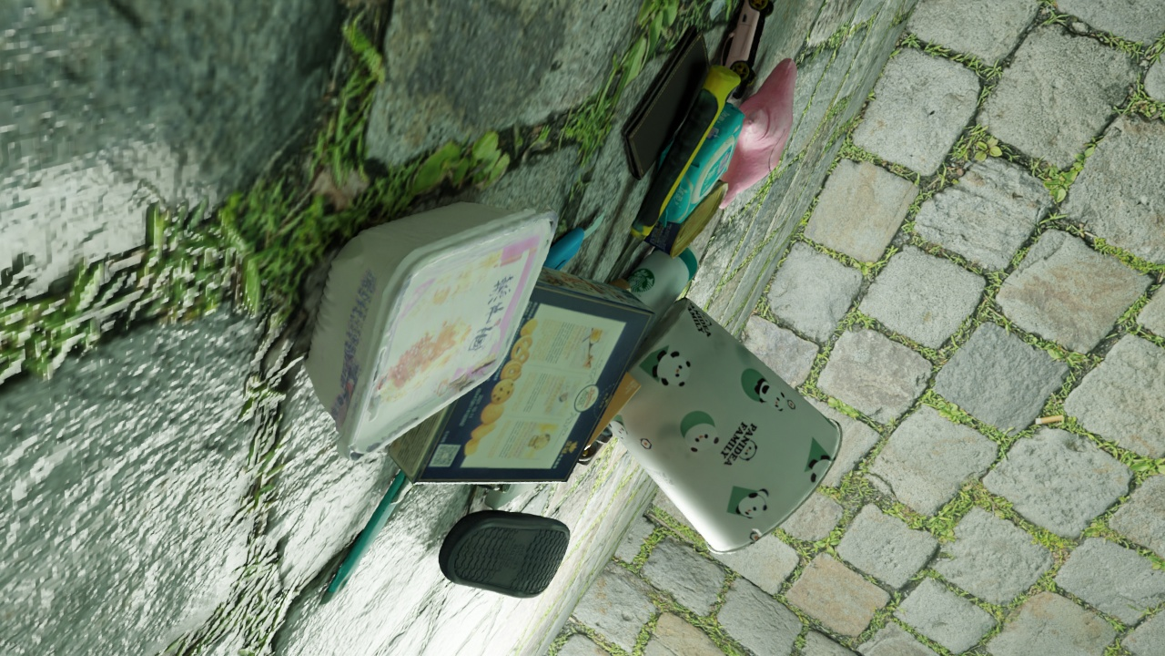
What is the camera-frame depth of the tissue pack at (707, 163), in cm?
92.6
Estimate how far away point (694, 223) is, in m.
0.984
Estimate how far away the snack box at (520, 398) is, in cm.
68.2
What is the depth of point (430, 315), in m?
0.472
